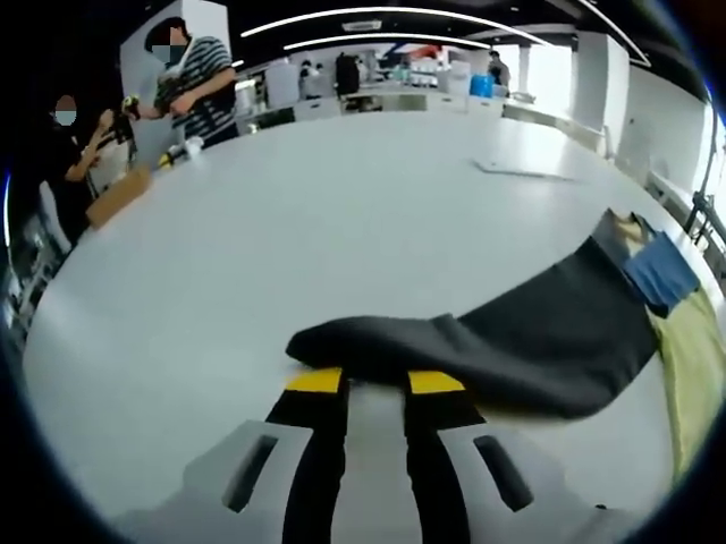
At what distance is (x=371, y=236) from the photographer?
8.59 inches

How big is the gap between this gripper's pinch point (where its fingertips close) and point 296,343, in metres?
0.041

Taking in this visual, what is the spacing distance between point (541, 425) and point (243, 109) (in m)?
2.463

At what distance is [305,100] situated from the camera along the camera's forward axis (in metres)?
1.644

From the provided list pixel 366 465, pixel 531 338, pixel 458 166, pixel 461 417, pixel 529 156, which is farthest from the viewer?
pixel 529 156

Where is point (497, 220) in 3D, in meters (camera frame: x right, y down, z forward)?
(0.131, -0.050, 0.227)

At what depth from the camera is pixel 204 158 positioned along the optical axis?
612 mm

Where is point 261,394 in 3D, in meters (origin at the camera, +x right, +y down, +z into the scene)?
(-0.067, 0.077, 0.120)

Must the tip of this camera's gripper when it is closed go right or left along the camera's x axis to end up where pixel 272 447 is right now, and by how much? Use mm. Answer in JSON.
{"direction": "left", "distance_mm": 26}

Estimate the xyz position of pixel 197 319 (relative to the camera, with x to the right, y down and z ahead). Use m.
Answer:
(-0.147, 0.043, 0.161)

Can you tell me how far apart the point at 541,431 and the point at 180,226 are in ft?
1.537

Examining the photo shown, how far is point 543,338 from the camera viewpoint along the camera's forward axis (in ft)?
0.413

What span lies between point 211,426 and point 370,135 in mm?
558

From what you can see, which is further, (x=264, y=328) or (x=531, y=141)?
(x=531, y=141)

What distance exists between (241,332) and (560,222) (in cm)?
34.5

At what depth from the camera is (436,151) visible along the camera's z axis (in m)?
0.385

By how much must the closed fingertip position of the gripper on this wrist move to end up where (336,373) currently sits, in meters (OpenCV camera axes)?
(-0.014, -0.003, -0.025)

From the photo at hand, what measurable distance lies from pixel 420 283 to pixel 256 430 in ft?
0.473

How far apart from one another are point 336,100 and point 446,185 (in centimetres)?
192.2

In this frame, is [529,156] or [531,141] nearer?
[529,156]

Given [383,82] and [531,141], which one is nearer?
[531,141]

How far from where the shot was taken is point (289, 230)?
236 mm

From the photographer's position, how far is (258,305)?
16.9cm

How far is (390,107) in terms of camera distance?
3.735 metres

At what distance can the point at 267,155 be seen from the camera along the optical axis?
462 mm

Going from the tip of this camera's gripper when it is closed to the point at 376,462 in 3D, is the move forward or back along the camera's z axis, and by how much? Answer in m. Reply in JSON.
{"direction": "back", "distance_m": 0.032}

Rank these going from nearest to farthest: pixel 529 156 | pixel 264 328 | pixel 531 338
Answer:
pixel 531 338, pixel 264 328, pixel 529 156
